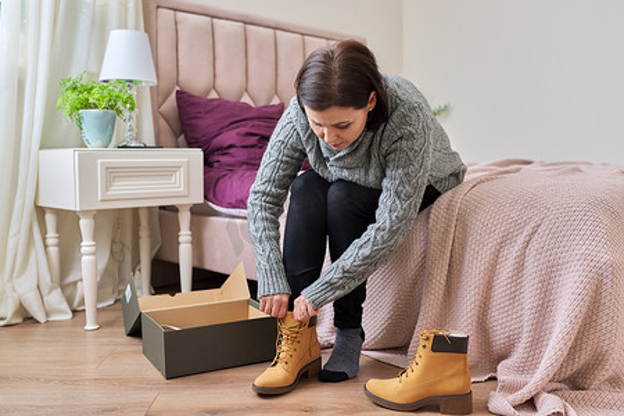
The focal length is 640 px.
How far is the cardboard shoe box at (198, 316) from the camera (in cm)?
163.9
